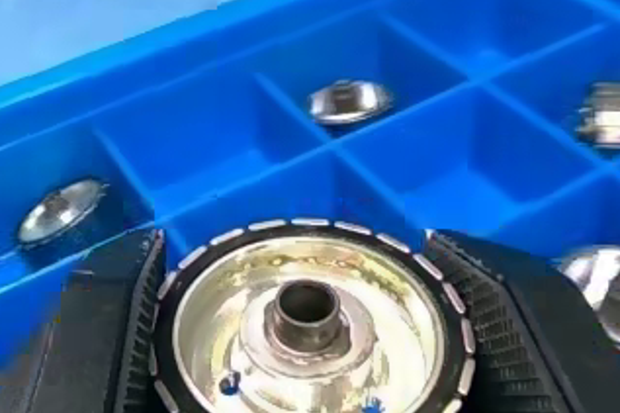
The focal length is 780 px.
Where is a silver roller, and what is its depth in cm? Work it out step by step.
Position in the image: (304, 382)
Edge pixels: (159, 396), (466, 396)
Apparent size = 466 - 159 = 307 px
Real size: about 3.0 cm
Distance = focal length * real size / apparent size = 780 * 3.0 / 307 = 7.6 cm
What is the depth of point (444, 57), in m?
0.25
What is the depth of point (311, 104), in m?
0.25
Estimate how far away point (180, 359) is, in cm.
8.1
